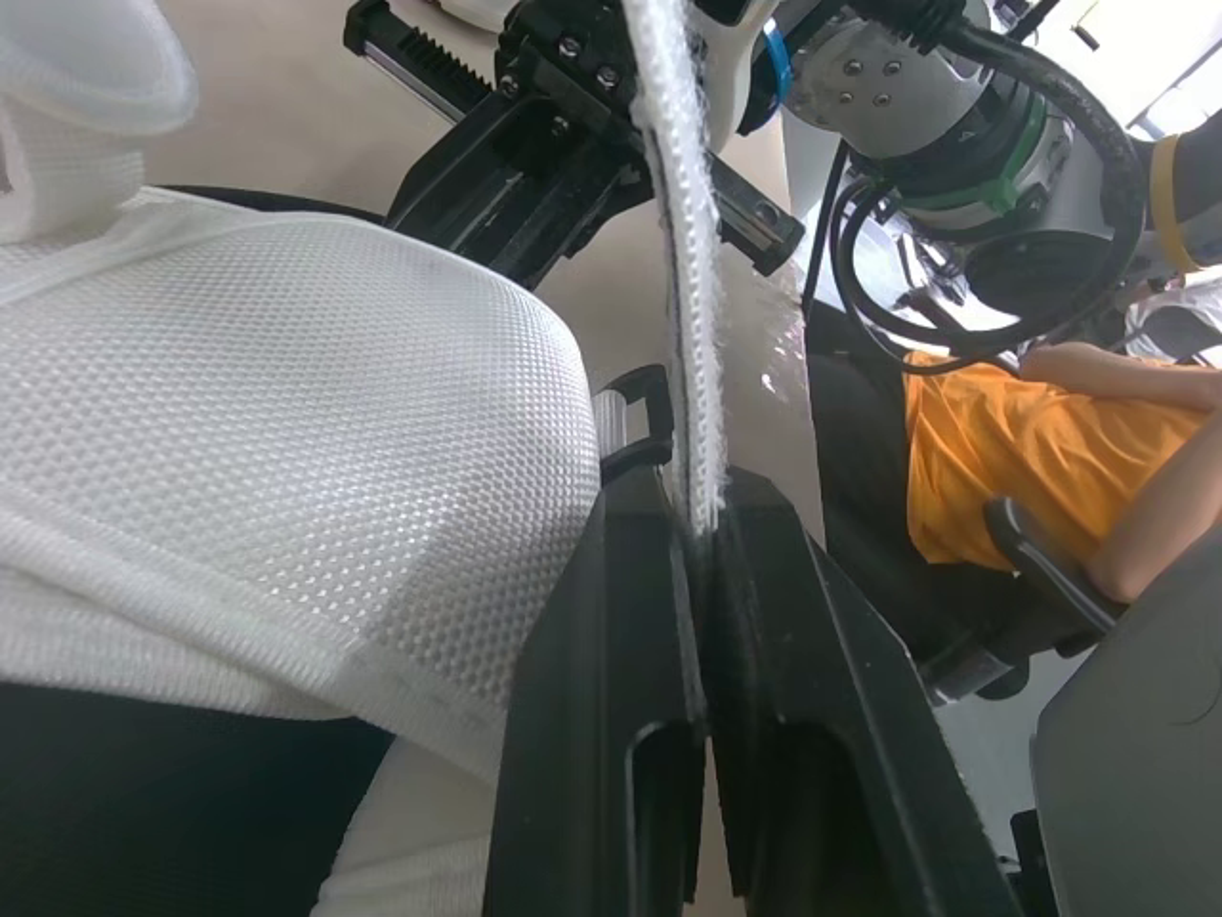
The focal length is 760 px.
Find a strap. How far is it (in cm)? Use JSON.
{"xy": [1165, 153], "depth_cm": 26.5}
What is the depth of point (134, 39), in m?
0.098
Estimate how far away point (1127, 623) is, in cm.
25.1
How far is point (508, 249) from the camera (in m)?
0.156
